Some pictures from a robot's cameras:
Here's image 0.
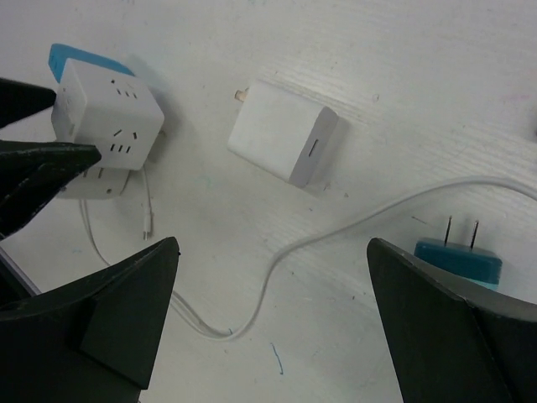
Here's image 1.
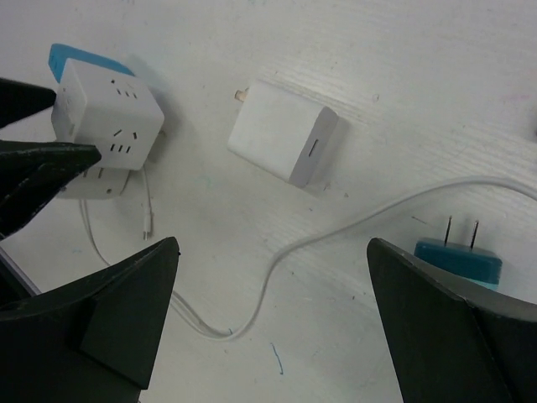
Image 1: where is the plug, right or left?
Right.
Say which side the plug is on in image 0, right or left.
Right.
